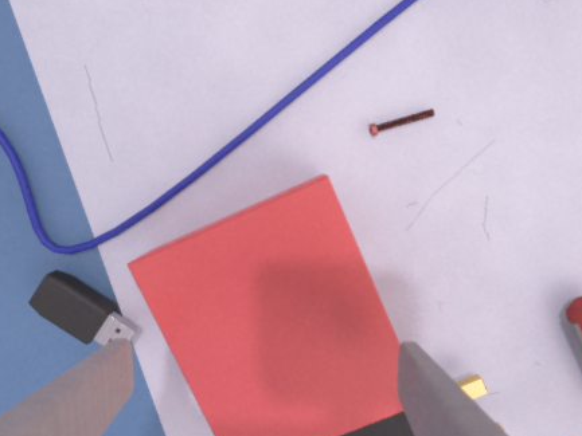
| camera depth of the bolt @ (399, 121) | 15.1 centimetres |
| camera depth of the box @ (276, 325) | 13.6 centimetres |
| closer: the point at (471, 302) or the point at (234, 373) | The point at (234, 373) |
